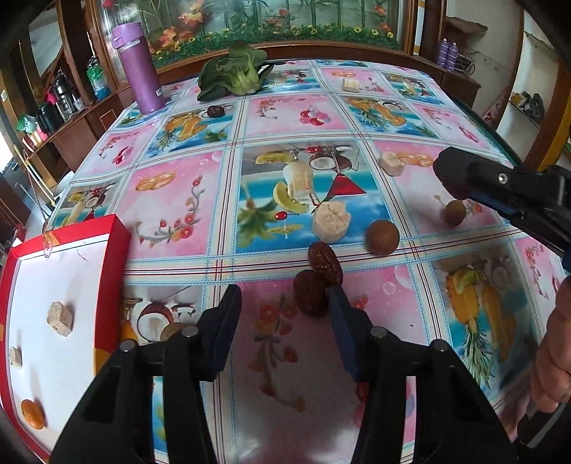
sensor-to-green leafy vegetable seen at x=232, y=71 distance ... 0.270 meters
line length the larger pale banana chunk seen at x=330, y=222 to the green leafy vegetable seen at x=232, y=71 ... 0.300 meters
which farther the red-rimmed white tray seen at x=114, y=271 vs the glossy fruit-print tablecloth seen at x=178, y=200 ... the glossy fruit-print tablecloth
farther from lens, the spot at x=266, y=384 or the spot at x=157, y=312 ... the spot at x=157, y=312
